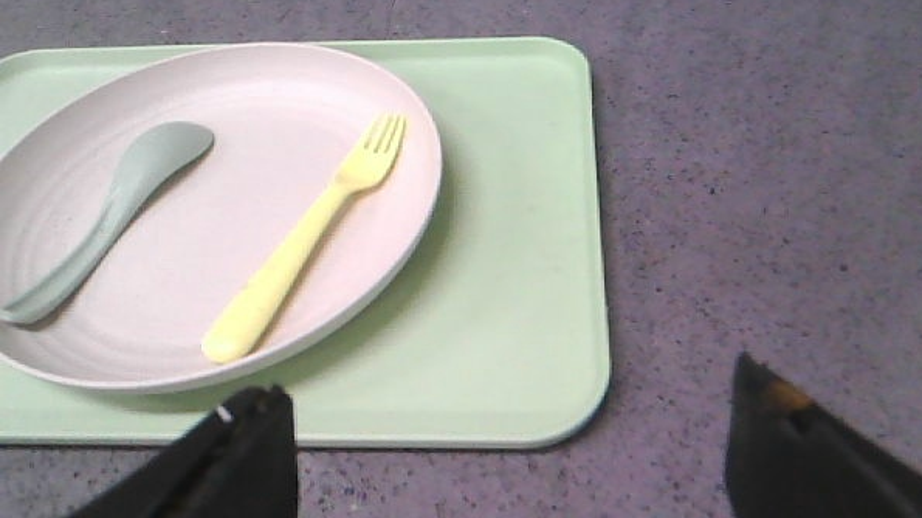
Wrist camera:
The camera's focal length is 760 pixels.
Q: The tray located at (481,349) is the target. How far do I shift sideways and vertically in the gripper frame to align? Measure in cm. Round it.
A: You'd move 1cm left and 9cm down.
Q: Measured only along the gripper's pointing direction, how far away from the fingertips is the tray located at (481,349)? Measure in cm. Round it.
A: Around 19cm to go.
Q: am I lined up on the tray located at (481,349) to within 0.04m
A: no
